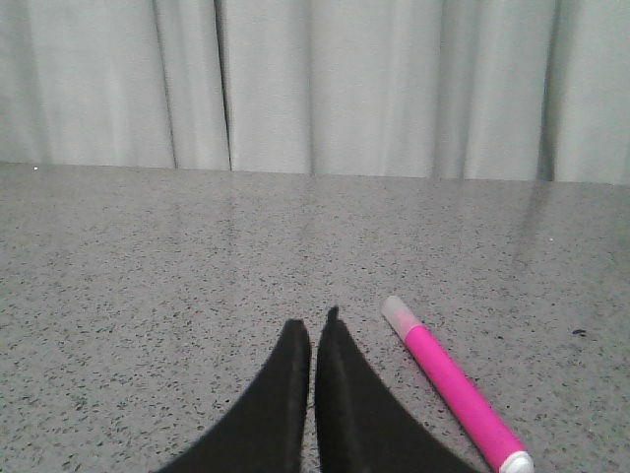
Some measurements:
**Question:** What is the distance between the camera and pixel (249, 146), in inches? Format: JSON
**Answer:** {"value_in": 24.3}

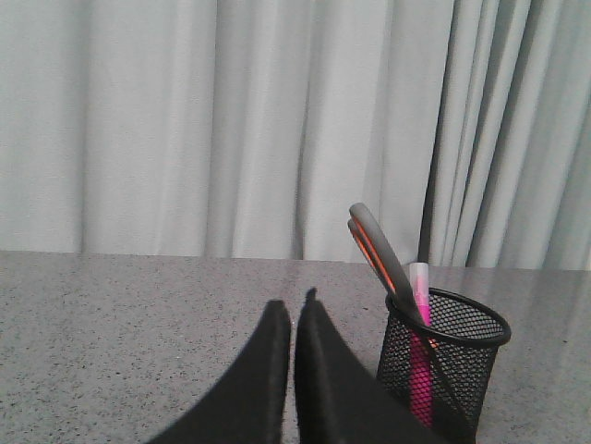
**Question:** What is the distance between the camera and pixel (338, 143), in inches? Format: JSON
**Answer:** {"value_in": 26.6}

